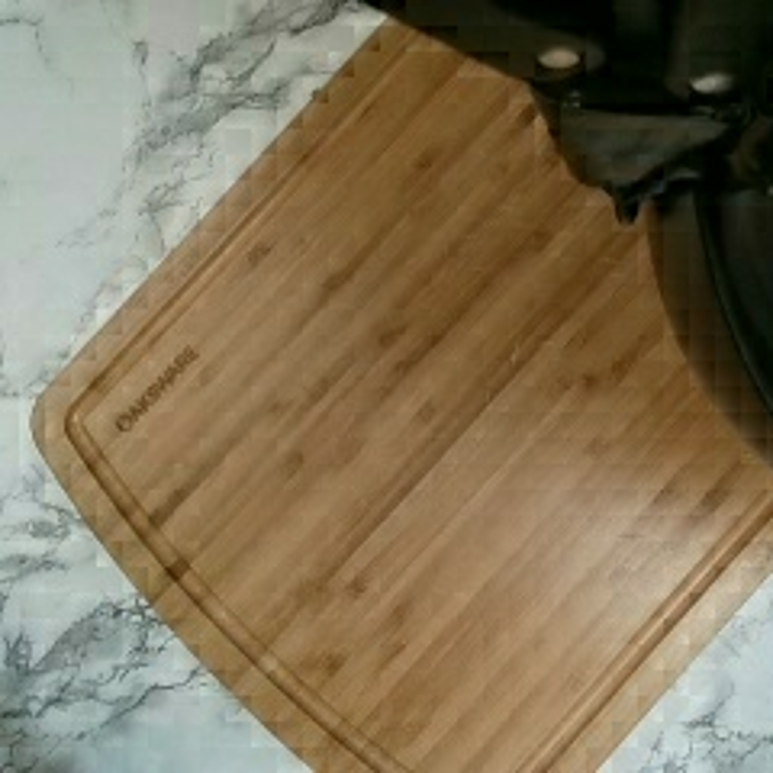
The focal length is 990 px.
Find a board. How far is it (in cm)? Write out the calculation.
Pixel: (400, 449)
Edge pixels: (198, 230), (678, 668)
Size in the image = √((678 - 198)² + (668 - 230)²) = 650 px
Actual size ≈ 29.4 cm
Depth = focal length × actual size / size in the image = 990 × 29.4 / 650 = 44.8 cm
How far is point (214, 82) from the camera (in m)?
0.496
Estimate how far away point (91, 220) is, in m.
0.494
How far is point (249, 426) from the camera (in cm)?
45.0
